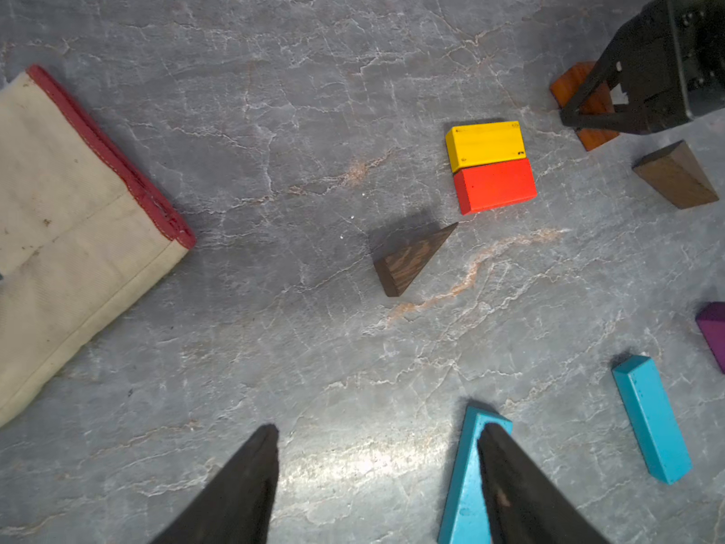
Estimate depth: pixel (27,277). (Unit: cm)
17.1 cm.

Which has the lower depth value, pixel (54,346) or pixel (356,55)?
Pixel (54,346).

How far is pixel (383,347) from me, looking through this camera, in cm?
21.7 cm.

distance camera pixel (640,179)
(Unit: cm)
27.3 cm.

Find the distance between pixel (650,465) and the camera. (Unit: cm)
24.5 cm.

